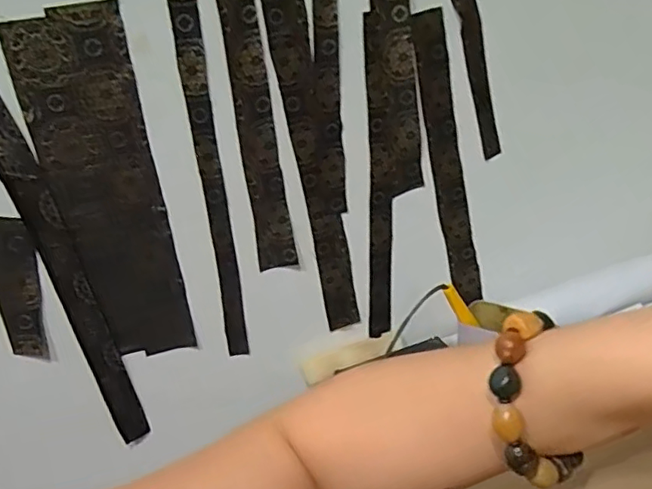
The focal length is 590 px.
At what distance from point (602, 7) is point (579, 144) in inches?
6.72

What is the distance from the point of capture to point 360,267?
2.569 feet

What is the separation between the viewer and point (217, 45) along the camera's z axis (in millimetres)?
612

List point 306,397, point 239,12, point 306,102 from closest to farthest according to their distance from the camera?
point 306,397 → point 239,12 → point 306,102

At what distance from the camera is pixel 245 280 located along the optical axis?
752mm

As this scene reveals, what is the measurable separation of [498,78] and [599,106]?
0.489 ft

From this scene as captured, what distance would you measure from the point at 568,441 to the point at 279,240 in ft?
1.654

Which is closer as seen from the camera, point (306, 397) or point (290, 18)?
point (306, 397)

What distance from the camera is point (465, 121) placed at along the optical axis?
0.748 meters

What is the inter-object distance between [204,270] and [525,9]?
0.547 m

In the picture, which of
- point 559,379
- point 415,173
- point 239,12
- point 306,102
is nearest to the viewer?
point 559,379

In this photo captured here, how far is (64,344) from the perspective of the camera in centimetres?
68.5

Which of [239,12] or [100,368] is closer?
[239,12]

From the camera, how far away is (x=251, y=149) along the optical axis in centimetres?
67.4

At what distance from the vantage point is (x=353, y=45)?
0.659m

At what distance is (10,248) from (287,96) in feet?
1.138

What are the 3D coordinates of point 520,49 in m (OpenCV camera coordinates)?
(0.243, -0.244, 0.738)

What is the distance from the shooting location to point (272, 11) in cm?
61.1

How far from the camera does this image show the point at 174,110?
642 millimetres

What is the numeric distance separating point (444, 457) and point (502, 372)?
0.196 feet

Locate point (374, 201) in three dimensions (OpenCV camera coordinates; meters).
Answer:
(0.062, -0.055, 0.751)

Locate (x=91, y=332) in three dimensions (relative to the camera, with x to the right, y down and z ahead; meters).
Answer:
(-0.278, 0.105, 0.685)
